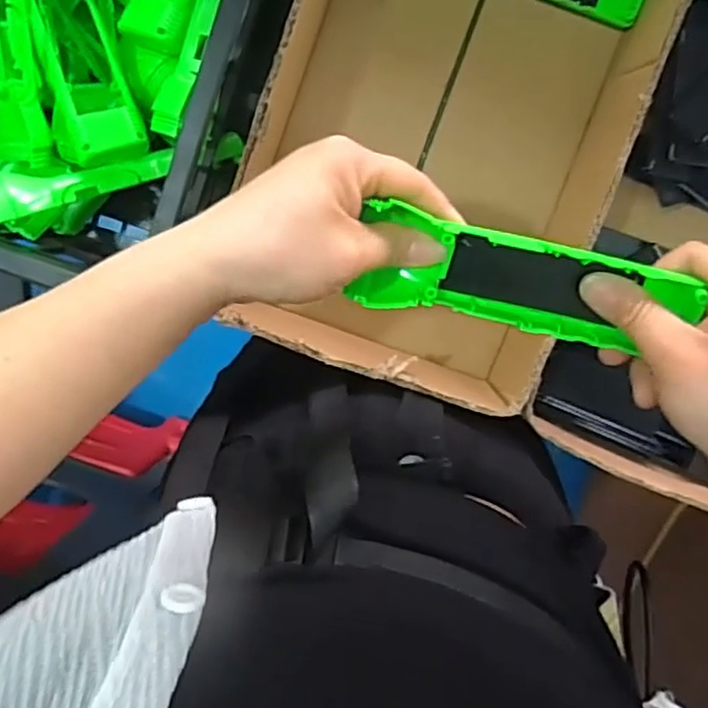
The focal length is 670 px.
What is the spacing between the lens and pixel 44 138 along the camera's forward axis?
369 mm

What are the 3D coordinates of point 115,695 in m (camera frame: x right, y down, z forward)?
(-0.057, 0.080, 0.164)

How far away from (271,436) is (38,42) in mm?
264

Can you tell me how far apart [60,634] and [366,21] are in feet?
1.352

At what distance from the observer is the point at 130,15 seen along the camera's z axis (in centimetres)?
37.4

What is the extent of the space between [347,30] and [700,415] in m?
0.334

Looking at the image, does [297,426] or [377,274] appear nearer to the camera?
[377,274]

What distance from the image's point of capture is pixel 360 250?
0.280 m

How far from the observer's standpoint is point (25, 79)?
0.355 meters

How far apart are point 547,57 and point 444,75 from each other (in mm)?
72

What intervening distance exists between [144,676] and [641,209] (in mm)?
435

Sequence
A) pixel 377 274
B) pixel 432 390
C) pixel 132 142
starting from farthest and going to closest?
pixel 432 390 > pixel 132 142 > pixel 377 274

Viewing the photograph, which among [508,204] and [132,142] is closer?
[132,142]

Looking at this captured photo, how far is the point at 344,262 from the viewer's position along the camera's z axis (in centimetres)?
27.6

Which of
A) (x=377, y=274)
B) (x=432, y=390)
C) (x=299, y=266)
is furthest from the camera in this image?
(x=432, y=390)

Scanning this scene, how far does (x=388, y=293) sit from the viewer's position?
315 millimetres

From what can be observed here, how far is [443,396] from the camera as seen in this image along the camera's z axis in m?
0.417

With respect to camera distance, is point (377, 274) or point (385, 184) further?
point (377, 274)

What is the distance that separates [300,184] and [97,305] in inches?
3.69

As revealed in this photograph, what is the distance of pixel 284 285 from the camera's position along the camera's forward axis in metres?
0.274

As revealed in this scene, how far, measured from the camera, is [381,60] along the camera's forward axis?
456 mm

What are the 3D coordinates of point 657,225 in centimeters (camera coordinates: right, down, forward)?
(21.3, -9.1, 47.0)

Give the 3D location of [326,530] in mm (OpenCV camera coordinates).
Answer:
(-12, 74, 290)
